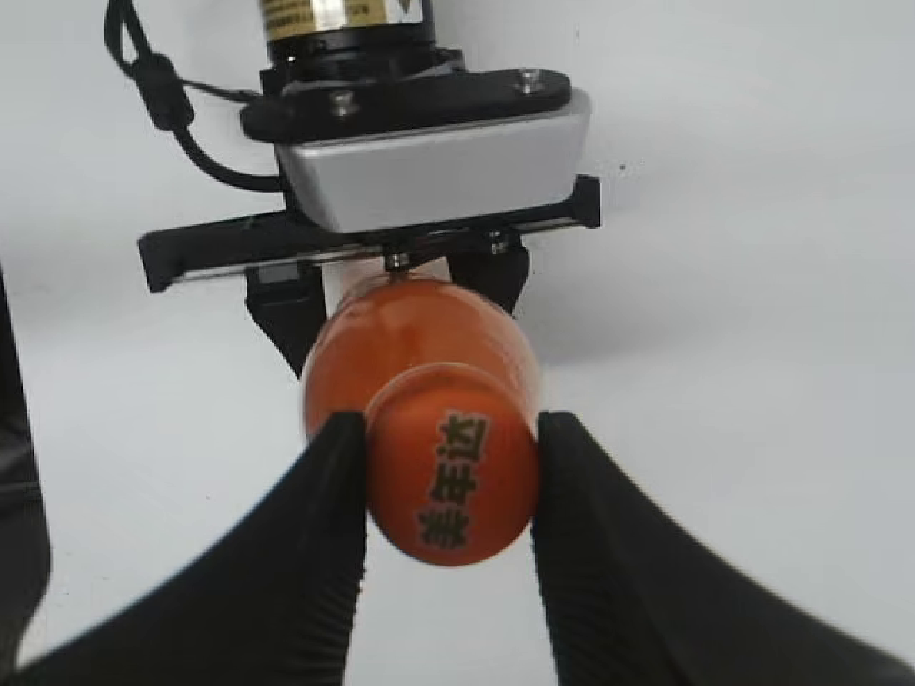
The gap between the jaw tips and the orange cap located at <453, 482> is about 1.4 centimeters.
